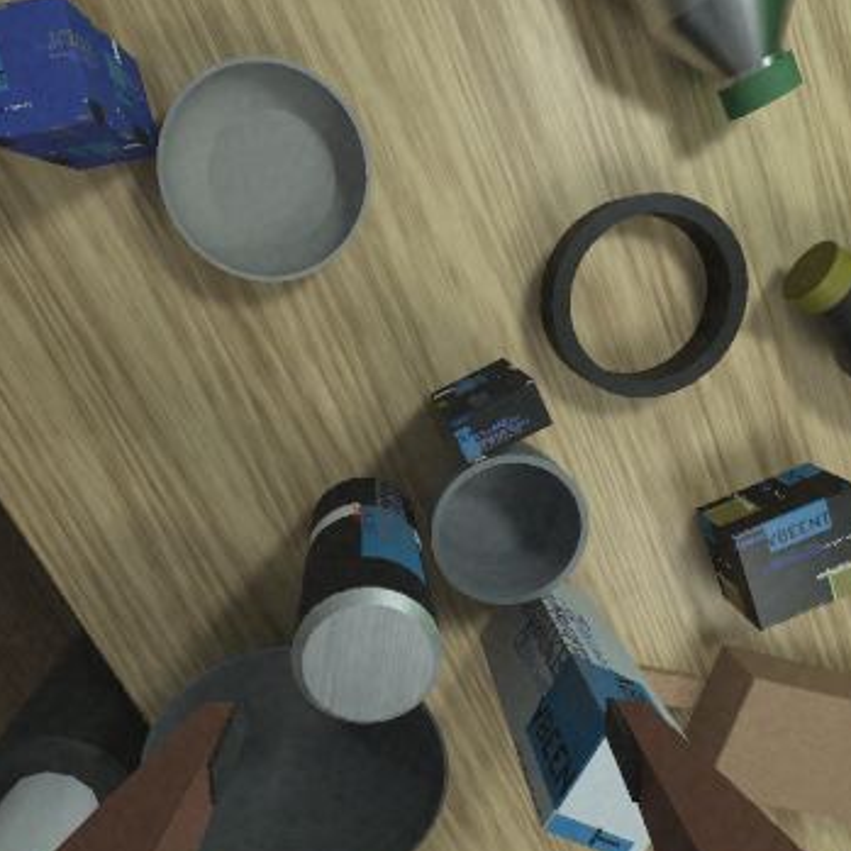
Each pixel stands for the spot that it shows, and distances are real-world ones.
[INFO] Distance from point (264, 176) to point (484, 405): 0.144 metres
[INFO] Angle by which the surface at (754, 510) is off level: 89°
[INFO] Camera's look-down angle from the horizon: 76°
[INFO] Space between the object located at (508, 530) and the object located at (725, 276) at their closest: 0.040 metres
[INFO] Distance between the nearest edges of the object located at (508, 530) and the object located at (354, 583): 0.005 metres
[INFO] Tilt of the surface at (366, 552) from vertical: 0°
